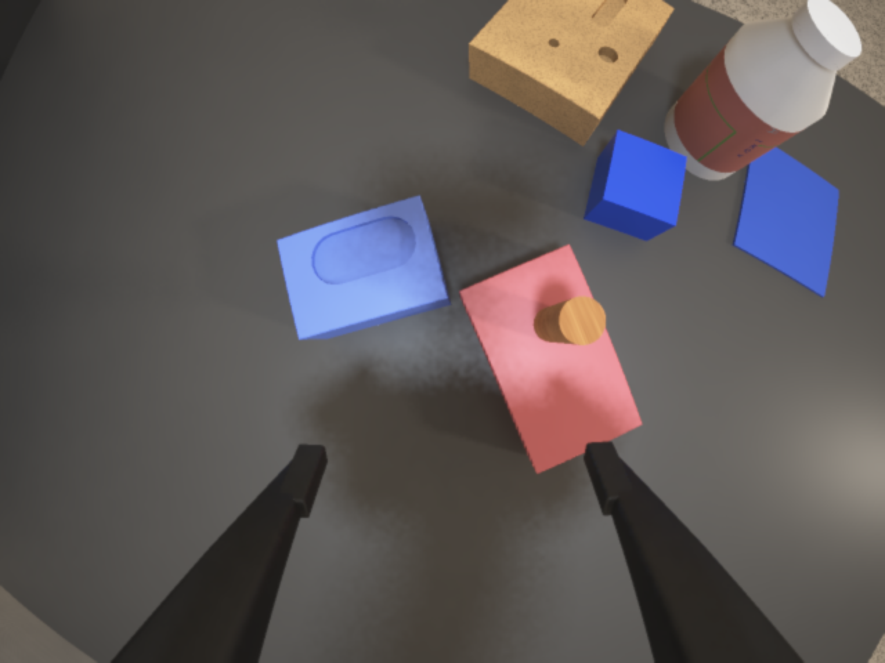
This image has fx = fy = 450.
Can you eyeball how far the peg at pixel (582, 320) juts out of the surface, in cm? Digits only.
5.9
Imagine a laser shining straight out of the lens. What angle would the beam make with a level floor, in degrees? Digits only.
87
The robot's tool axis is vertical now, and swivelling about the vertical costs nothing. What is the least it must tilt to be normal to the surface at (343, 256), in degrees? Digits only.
0
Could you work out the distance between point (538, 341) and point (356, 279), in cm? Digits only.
8.7
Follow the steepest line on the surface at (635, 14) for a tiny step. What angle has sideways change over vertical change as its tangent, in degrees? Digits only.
90
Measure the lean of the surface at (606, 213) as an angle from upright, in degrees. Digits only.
0
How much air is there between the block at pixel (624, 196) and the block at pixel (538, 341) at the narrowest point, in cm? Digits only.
2.7
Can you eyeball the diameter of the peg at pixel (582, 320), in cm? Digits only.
1.6
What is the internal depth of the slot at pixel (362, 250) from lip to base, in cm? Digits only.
0.4
